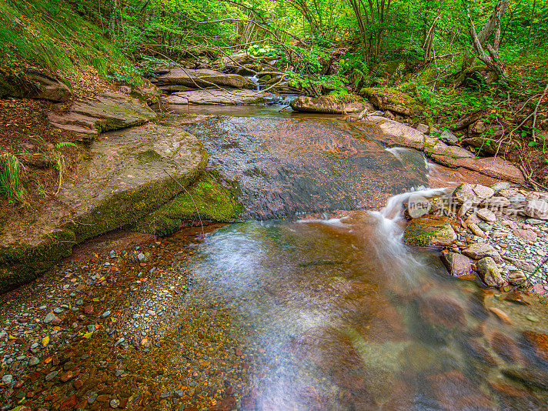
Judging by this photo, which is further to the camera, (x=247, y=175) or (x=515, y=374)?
(x=247, y=175)

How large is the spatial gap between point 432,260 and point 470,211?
1492 millimetres

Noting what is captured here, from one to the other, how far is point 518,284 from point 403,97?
23.2 feet

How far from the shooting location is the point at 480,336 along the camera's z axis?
284 centimetres

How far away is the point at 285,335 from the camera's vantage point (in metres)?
2.57

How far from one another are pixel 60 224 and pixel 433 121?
29.9 feet

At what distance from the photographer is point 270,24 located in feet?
23.6

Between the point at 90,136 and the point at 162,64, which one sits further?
the point at 162,64

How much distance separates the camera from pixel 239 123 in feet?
20.5

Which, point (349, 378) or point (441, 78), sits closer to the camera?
point (349, 378)

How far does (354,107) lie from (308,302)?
7.67m

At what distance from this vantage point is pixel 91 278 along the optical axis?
2790 mm

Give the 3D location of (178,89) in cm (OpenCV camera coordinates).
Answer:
(-397, -478, 1052)

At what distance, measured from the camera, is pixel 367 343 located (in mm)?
2601

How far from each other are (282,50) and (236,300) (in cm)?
776

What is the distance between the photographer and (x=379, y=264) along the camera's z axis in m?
3.82

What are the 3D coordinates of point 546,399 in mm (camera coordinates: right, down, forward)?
(2365, 1687, 2246)

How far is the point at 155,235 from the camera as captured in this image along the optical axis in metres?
3.62

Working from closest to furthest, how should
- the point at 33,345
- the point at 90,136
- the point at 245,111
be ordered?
the point at 33,345 → the point at 90,136 → the point at 245,111

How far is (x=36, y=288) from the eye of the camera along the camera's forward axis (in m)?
2.57

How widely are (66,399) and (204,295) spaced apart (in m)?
1.31

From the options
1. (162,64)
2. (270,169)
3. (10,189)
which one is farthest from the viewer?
(162,64)

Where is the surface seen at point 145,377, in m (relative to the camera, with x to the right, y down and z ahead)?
(-1.00, 1.35, 1.98)
